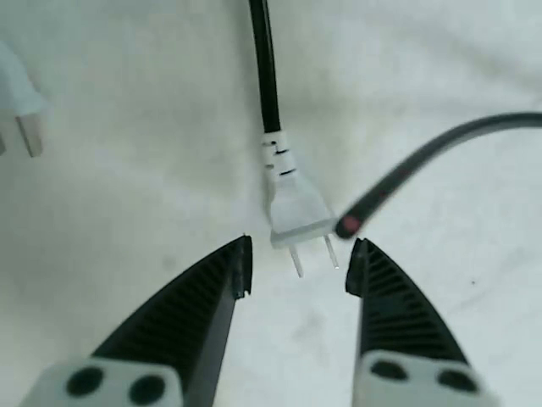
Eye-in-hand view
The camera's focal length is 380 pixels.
distance to the spot at (249, 315) minus distance to the spot at (503, 185) (millimetres) ... 26
the white plug @ (296, 212) distance to camera (millimetres) ... 143
depth of the spot at (323, 359) (millimetres) ... 174
the spot at (213, 134) camera range (millimetres) ... 133
distance camera to the spot at (384, 133) (millimetres) ... 131
